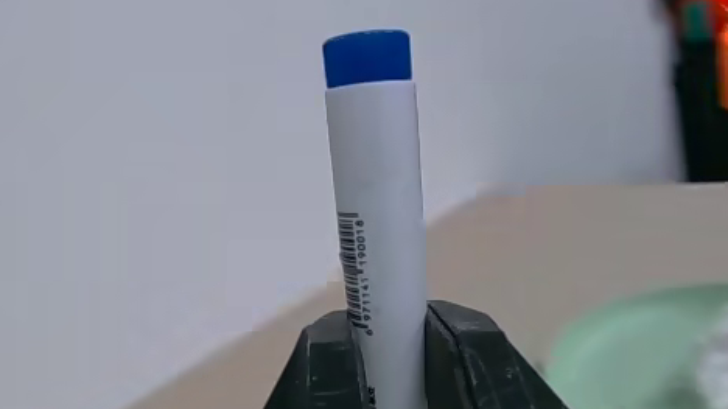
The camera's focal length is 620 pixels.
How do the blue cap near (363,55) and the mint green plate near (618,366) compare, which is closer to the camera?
The blue cap is the nearer one.
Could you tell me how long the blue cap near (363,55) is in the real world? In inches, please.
It comes to about 0.5 inches.
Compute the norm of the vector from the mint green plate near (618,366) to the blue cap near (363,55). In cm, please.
Around 41.1 centimetres, point to point.
